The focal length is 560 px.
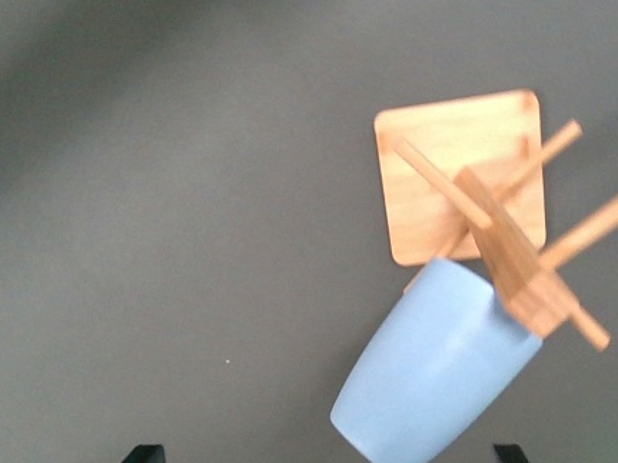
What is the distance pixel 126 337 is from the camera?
2.242ft

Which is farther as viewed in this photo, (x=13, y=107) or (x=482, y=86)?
(x=13, y=107)

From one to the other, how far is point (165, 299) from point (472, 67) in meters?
0.426

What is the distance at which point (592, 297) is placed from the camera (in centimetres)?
57.7

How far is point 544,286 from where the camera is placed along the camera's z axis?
240 mm

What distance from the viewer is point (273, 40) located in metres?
0.575

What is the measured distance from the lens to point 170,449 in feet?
2.336

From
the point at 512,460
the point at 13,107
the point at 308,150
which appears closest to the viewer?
the point at 512,460

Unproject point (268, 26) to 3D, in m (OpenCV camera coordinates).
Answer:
(-0.039, -0.205, 0.573)

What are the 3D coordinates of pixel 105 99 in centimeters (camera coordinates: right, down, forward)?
(-21.6, -14.0, 61.9)

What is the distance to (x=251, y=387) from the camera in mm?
671

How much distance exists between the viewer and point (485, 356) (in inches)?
10.52

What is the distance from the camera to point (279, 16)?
0.569 meters

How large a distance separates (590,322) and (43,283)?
606mm

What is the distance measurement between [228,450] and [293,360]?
0.159 m

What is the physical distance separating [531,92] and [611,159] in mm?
108

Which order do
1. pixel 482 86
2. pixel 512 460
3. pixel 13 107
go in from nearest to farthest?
1. pixel 512 460
2. pixel 482 86
3. pixel 13 107

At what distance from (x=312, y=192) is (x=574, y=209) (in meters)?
0.277

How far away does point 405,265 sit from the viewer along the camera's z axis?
23.66 inches

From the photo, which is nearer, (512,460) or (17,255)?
(512,460)

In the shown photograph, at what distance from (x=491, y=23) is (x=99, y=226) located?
18.70 inches

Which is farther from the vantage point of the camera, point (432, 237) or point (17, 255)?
point (17, 255)

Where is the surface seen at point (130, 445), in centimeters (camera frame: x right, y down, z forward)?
(-23.0, 27.9, 72.0)
